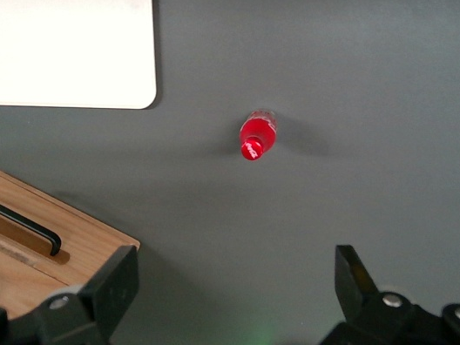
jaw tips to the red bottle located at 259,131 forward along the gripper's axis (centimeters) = 30.6
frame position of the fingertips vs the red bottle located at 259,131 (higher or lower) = lower
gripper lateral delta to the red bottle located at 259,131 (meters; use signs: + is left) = -0.015
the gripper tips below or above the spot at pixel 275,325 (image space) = above
